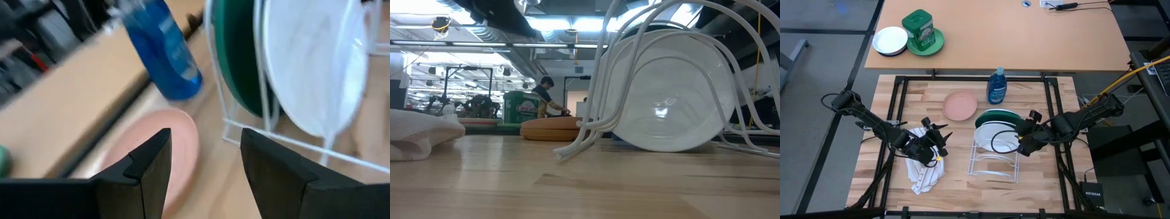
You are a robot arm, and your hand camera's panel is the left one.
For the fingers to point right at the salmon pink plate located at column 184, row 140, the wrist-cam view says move down.
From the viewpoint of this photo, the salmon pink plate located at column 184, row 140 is 367 mm away.
